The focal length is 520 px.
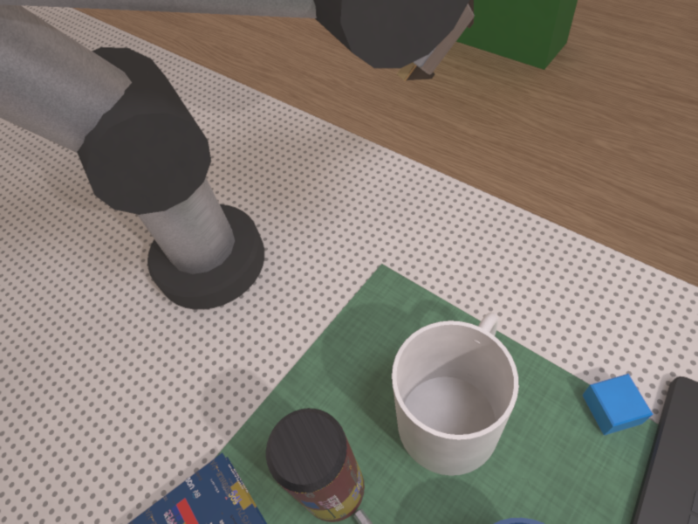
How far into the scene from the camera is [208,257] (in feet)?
1.736

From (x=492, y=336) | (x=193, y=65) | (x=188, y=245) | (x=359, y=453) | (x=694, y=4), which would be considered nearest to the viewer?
(x=492, y=336)

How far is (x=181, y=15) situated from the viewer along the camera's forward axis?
246.3 cm

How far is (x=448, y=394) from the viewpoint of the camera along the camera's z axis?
0.473 metres

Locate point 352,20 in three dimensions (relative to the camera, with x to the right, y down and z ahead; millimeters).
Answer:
(2, -131, 284)

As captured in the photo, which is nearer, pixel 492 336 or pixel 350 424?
pixel 492 336

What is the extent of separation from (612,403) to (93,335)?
0.507 meters

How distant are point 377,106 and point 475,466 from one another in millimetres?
1695

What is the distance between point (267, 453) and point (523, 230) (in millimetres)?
372

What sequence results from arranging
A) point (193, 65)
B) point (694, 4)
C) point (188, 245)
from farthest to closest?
point (694, 4) > point (193, 65) > point (188, 245)

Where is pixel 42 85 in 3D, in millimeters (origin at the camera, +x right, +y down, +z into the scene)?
(-198, -114, 337)

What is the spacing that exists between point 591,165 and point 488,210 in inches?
50.04

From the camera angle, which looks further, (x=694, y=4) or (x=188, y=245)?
(x=694, y=4)

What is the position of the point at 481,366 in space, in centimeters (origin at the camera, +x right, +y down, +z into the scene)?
(11.0, 8.6, 43.3)

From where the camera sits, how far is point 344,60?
2.125 meters

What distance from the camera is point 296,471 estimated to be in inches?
12.79

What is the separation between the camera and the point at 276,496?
1.459ft

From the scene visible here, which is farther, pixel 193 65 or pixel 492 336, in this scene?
pixel 193 65

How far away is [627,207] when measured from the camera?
5.139ft

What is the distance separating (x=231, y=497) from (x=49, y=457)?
19.2cm

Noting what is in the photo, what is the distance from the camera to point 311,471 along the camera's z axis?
12.75 inches

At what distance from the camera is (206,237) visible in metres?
0.508

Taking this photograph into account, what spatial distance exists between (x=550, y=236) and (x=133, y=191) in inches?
16.37
